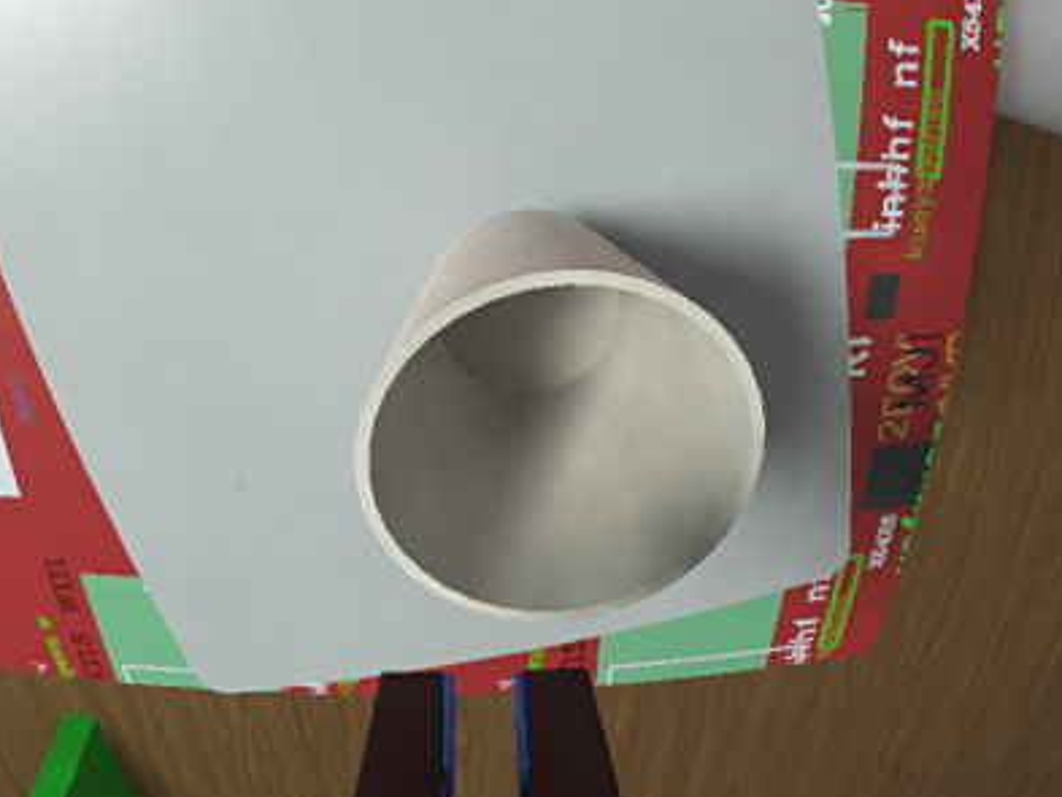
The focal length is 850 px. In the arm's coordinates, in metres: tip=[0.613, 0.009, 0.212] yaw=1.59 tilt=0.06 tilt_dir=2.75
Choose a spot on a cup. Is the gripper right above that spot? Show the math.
Cup: at (555, 428)
Going straight down, the gripper lands at: (463, 300)
Error right in the image: about 0.027 m
Error up in the image: about -0.036 m
Image right, in the arm's axes = (cos(yaw), sin(yaw)) = (cos(1.59), sin(1.59)) = (-0.019, 1.000)
Image up, in the arm's axes = (-sin(yaw), cos(yaw)) = (-1.000, -0.019)
Move = error right * image right + error up * image up = 0.027 * (-0.019, 1.000) + (-0.036) * (-1.000, -0.019) = (0.035, 0.028) m
Target = tip + move = (0.613, 0.009) + (0.035, 0.028) = (0.648, 0.037) m
Length of the move = sqrt(0.035^2 + 0.028^2) = 0.045 m
Lined up (within 0.02 m)? 0.045 >= 0.02, so no
